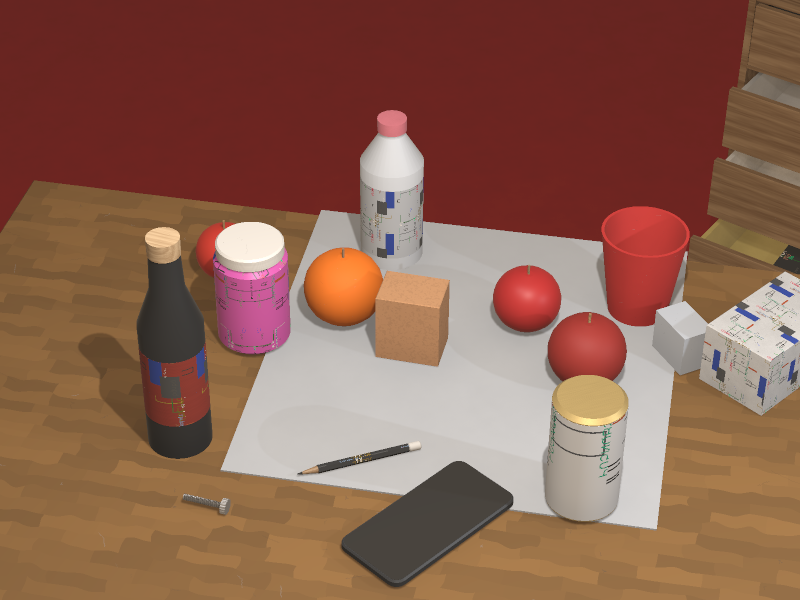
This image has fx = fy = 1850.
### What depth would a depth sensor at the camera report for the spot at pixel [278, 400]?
1.77 metres

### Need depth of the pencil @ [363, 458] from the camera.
1.70 metres

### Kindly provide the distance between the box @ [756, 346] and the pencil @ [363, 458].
0.38 metres

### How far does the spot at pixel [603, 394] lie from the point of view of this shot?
1.59 metres

